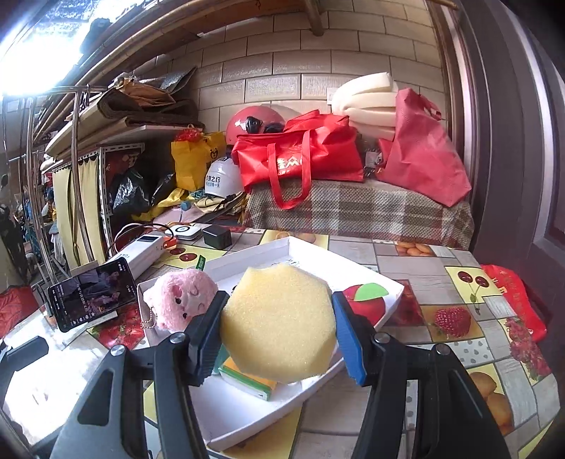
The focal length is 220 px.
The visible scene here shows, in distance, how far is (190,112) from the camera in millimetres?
928

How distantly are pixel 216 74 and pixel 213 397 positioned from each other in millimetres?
1268

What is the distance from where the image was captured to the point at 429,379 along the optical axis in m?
0.052

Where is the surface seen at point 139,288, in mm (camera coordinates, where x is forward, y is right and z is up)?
(267, -207, -73)

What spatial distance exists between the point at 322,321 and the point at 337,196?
560 millimetres

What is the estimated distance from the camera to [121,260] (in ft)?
0.934

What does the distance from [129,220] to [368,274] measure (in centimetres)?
117.0

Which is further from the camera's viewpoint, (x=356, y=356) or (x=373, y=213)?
(x=373, y=213)

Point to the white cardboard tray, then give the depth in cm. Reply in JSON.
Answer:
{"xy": [360, 272], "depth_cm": 32.3}

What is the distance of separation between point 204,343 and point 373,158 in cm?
80.3

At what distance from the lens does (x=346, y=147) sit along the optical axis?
22.80 inches

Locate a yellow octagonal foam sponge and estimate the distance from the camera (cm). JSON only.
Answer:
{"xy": [279, 323], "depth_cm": 9.9}

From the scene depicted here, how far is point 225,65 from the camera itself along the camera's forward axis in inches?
33.00

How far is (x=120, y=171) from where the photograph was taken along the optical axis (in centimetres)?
86.7

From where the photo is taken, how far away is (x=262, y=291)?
0.108 metres

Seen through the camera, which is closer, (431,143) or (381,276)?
(381,276)

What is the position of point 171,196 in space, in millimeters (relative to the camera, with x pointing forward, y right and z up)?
(840, -465, 183)

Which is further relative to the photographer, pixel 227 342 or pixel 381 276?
pixel 381 276

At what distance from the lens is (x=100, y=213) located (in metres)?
0.807
